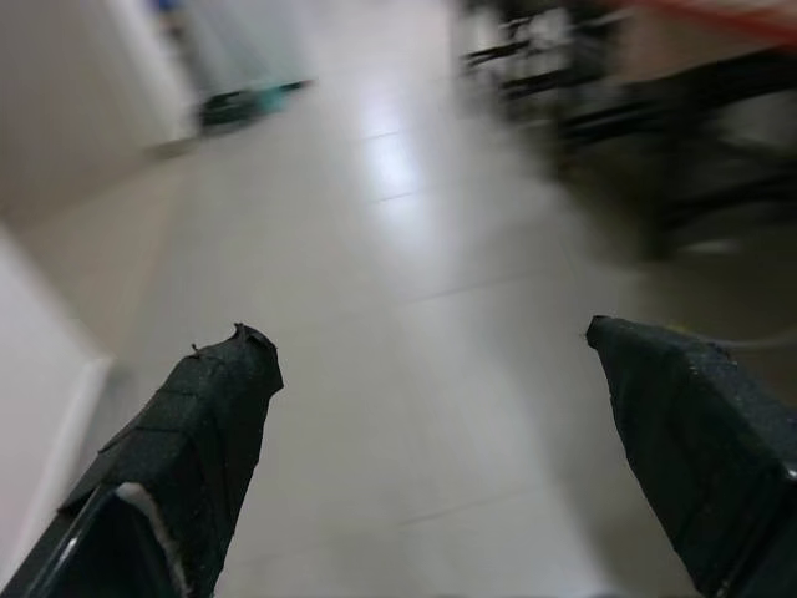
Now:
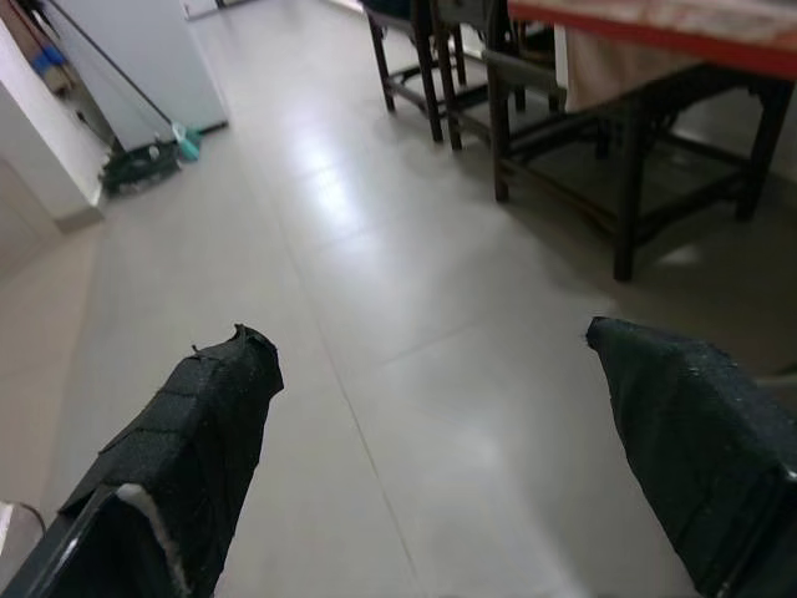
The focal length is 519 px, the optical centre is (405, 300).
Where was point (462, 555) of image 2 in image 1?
[472, 459]
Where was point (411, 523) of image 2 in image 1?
[431, 429]
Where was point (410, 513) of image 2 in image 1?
[431, 422]
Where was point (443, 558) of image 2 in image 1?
[455, 459]
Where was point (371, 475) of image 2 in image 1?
[402, 388]
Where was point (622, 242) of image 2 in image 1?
[661, 221]
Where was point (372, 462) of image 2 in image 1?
[405, 378]
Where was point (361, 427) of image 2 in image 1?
[399, 350]
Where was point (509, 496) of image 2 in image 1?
[521, 420]
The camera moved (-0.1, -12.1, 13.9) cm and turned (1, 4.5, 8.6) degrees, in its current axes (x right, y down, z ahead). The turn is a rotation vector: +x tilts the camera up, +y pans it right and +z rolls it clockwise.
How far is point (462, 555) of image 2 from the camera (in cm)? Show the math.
In image 1: (472, 459)
Lens distortion: small
With the camera's turn undone = (472, 459) rotated by (-1, -4.5, -8.6) degrees = (455, 459)
Disparity in y = 459 - 555 = -96 px
Pixels from centre = 459 - 300 = 159 px
Depth = (focal length × move down - pixels from centre × move ahead) / disparity = (519 × (-12.1) - 159 × 13.9) / (-96) = (-6279.9 - 2210.1) / (-96) = -8490 / (-96) = 88.4 cm
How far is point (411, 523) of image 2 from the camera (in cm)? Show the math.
In image 1: (431, 429)
Lens distortion: small
With the camera's turn undone = (431, 429) rotated by (-1, -4.5, -8.6) degrees = (410, 436)
Disparity in y = 436 - 523 = -87 px
Pixels from centre = 436 - 300 = 136 px
Depth = (focal length × move down - pixels from centre × move ahead) / disparity = (519 × (-12.1) - 136 × 13.9) / (-87) = (-6279.9 - 1890.4) / (-87) = -8170.3 / (-87) = 93.9 cm
